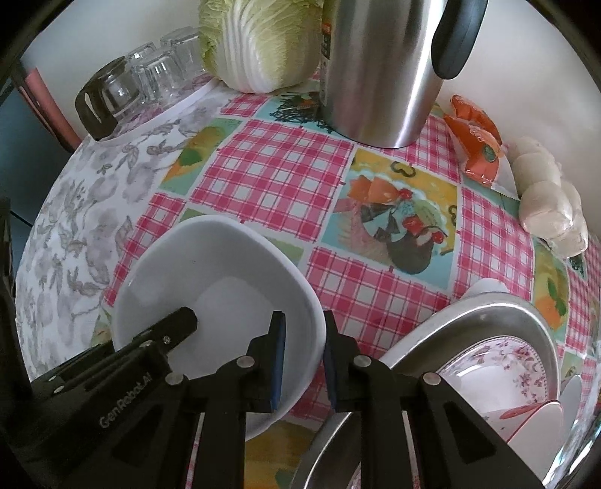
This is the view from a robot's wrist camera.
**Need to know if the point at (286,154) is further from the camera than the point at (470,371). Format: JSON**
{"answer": true}

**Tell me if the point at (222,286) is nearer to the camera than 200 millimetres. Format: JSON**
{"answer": true}

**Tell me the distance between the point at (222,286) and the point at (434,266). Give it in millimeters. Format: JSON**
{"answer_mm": 170}

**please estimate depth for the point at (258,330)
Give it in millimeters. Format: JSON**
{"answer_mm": 155}

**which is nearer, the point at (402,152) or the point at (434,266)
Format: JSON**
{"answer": "point at (434,266)"}

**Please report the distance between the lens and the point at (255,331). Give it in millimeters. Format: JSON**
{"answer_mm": 155}

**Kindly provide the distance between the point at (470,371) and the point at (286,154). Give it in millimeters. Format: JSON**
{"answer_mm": 238}

